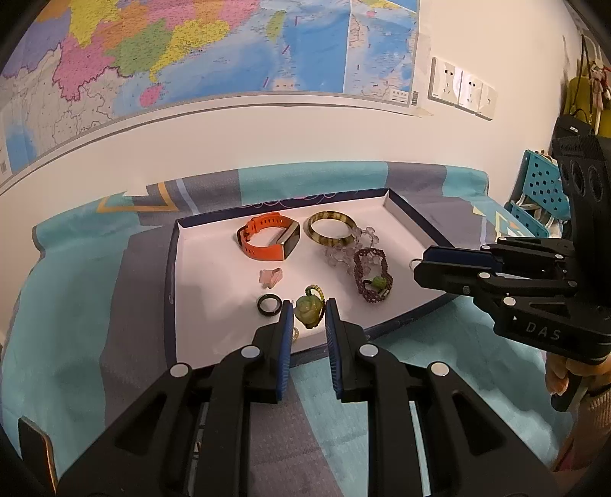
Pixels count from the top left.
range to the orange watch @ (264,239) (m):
0.269
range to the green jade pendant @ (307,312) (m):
0.123
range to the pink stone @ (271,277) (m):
0.218
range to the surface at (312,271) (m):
0.238
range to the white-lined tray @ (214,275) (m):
0.224
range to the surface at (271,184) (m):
0.337
